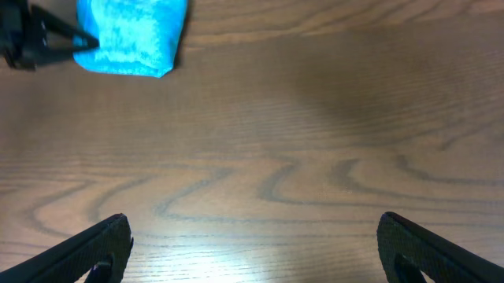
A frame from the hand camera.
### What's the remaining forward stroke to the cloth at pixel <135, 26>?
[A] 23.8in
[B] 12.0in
B

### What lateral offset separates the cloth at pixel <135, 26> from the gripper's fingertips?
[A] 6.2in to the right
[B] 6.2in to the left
B

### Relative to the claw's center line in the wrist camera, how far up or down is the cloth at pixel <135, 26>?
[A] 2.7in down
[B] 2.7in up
B

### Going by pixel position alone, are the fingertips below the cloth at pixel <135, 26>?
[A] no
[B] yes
B

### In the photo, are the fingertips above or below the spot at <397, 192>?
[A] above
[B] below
B

